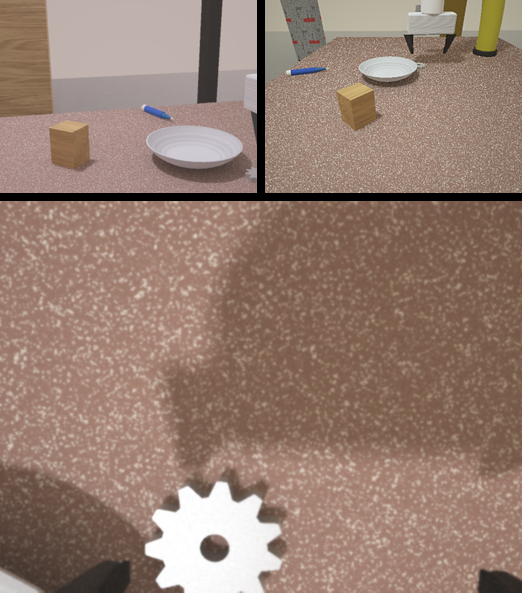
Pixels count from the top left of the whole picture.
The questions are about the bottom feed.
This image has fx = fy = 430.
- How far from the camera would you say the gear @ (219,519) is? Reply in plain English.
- The gear @ (219,519) is at a depth of 6.3 inches.
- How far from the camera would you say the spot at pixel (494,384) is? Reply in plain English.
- The spot at pixel (494,384) is at a depth of 6.2 inches.
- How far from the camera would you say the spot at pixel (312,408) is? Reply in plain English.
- The spot at pixel (312,408) is at a depth of 6.3 inches.
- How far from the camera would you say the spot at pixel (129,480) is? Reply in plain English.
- The spot at pixel (129,480) is at a depth of 6.6 inches.
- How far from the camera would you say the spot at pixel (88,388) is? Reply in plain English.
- The spot at pixel (88,388) is at a depth of 6.4 inches.
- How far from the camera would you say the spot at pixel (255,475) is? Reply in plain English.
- The spot at pixel (255,475) is at a depth of 6.5 inches.
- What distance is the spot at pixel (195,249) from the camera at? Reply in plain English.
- The spot at pixel (195,249) sits 6.1 inches from the camera.
